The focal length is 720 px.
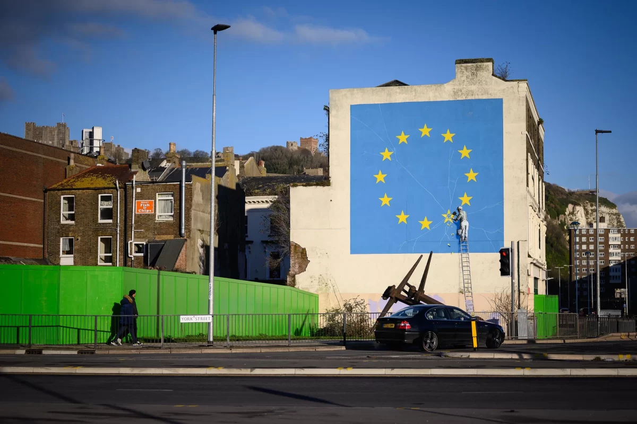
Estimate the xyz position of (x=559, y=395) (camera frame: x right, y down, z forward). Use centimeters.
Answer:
(417, 317, 1250)

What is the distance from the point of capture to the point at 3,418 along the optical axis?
9781 millimetres

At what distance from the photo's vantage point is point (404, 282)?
118 feet

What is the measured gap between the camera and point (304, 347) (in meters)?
25.9

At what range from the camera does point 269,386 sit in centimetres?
1396

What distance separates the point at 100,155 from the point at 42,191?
7.18 m

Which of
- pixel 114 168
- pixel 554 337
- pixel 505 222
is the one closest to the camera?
pixel 554 337

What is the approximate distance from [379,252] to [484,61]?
12709 millimetres

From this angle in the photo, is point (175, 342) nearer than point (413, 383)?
No

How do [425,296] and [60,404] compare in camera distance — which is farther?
[425,296]

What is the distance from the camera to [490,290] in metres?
40.6

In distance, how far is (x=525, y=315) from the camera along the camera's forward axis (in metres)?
32.3

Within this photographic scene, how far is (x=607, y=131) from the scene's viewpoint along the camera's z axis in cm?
4900

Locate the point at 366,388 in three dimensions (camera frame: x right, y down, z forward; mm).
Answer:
(900, 3318, 13539)

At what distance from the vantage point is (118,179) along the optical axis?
48.7 m

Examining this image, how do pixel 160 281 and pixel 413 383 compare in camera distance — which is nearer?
pixel 413 383

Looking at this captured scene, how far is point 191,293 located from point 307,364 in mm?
15340

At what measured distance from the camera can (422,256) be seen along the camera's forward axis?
41.3m

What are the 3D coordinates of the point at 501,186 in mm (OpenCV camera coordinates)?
(10441, -1435, 41125)

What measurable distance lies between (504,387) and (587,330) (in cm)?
2453

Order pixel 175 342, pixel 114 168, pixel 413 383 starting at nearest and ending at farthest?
pixel 413 383, pixel 175 342, pixel 114 168

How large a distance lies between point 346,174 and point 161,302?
53.5 ft

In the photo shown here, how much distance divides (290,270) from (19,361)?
24863mm
